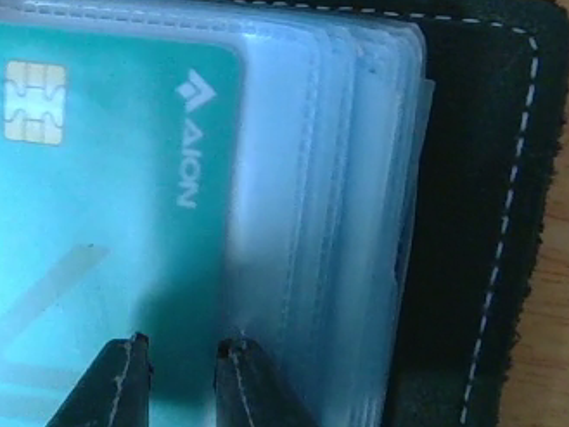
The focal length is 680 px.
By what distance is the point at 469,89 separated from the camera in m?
0.082

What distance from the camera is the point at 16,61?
0.082 metres

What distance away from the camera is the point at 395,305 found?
89 mm

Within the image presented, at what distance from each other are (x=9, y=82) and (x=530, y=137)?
0.064 m

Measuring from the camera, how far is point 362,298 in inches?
3.34

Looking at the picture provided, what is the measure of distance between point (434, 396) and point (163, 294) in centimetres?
3.7

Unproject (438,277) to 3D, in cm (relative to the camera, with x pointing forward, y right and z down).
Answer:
(8.9, 1.9, 0.8)

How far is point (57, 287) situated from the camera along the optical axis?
0.091 metres

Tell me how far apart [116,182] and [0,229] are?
0.062 ft

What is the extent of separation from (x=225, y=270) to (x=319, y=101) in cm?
2.5

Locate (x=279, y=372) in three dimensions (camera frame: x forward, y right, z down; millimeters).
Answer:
(85, -1, 19)

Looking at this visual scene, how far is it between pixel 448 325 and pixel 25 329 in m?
0.057

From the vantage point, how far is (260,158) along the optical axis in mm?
82

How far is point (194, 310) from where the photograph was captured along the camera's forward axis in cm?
8.9

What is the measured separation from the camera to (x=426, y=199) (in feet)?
0.285

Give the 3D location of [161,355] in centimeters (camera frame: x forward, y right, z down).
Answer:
(9.1, -1.6, 1.9)

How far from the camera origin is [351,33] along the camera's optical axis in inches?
2.99

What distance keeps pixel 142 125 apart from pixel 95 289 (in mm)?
24
